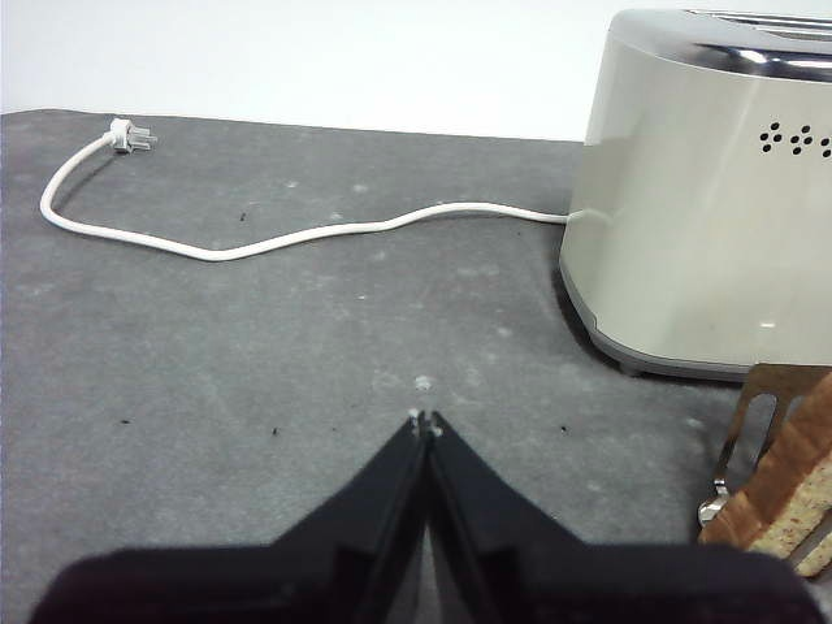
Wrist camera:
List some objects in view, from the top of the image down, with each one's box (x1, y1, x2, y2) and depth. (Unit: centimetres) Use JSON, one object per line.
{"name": "cream toaster", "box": [560, 10, 832, 380], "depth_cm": 28.7}
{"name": "bread slice", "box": [699, 374, 832, 576], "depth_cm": 20.3}

